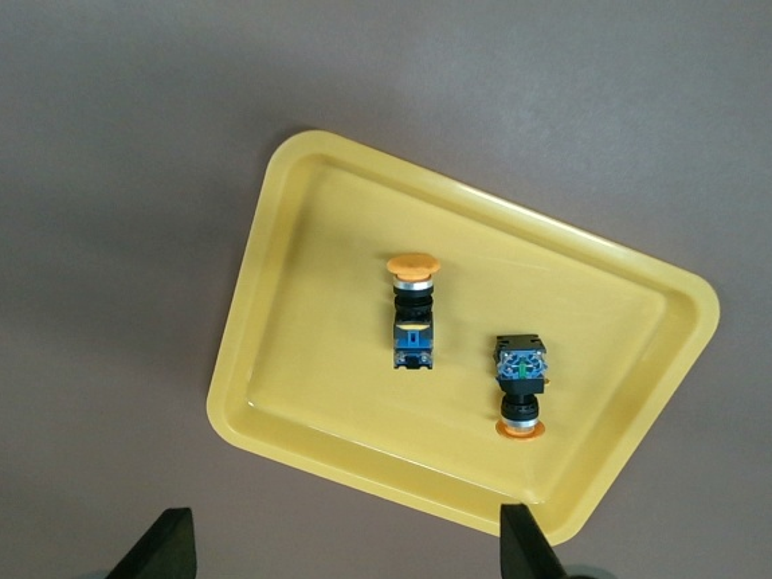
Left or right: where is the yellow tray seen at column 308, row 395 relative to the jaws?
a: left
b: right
a
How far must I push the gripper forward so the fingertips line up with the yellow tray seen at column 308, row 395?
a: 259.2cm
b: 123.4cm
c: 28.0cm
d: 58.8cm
c
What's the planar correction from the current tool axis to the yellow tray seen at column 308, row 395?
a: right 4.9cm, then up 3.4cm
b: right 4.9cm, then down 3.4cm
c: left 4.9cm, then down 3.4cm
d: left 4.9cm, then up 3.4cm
c
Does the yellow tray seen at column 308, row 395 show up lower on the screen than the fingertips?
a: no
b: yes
a
